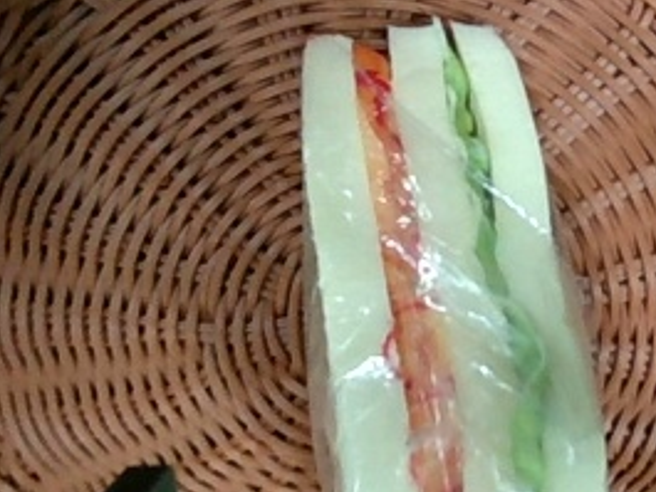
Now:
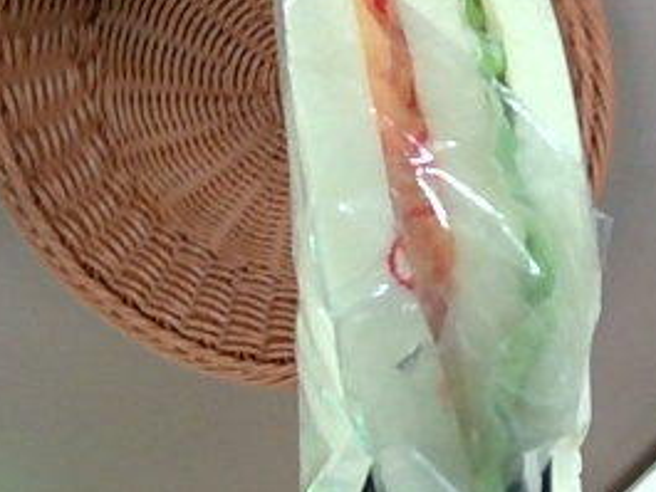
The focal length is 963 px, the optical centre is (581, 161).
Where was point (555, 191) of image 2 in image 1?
moved
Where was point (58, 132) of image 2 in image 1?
out of view
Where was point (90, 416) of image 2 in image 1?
out of view
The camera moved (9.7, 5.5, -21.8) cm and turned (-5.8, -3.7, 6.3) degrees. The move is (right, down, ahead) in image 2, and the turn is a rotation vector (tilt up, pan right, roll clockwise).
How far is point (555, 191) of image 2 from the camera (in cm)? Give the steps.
Same point in image 1: it moved, so can't triangulate
Estimated depth: about 13.9 cm
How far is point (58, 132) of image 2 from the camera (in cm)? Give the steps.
Same point in image 1: out of view, so can't triangulate
Estimated depth: about 46.3 cm
